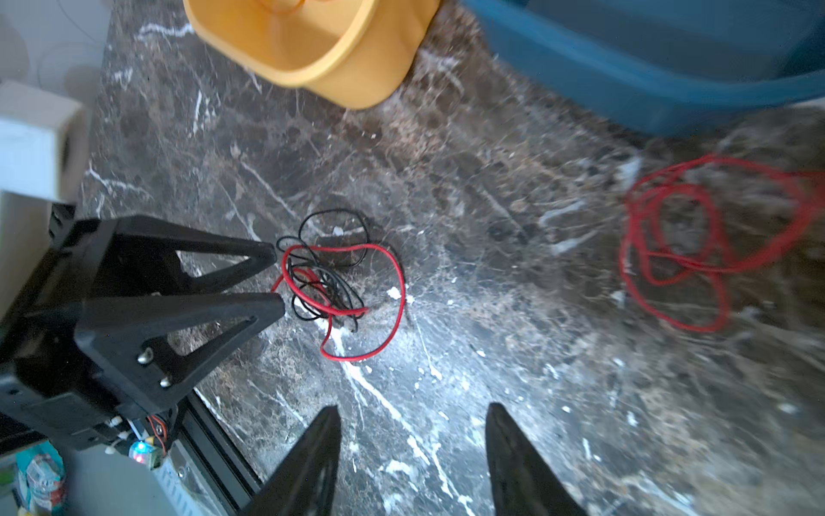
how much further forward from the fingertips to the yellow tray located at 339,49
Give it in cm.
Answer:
The along-axis distance from the fingertips to the yellow tray located at 339,49 works out to 9.9 centimeters.
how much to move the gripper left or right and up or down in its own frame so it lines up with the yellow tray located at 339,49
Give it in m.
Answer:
The alignment correction needed for the yellow tray located at 339,49 in the gripper frame is 0.032 meters to the left and 0.107 meters up.
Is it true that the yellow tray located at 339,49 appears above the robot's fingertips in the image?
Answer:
Yes.
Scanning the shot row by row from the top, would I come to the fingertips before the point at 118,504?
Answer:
Yes.
